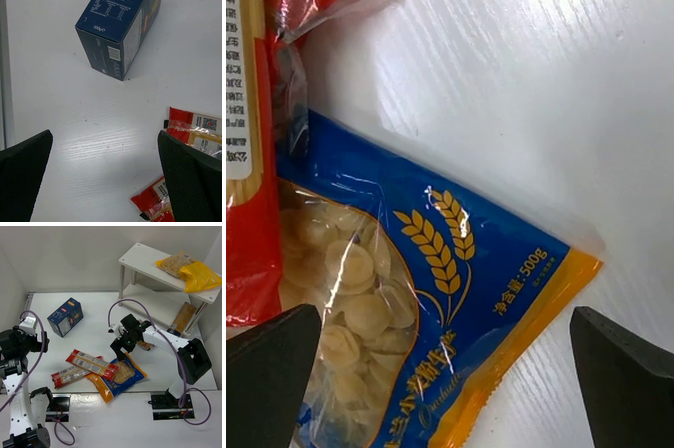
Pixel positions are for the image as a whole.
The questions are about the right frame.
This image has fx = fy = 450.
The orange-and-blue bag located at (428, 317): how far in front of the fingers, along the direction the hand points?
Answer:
Roughly 2.4 centimetres.
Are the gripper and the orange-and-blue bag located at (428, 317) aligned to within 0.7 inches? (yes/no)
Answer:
No.
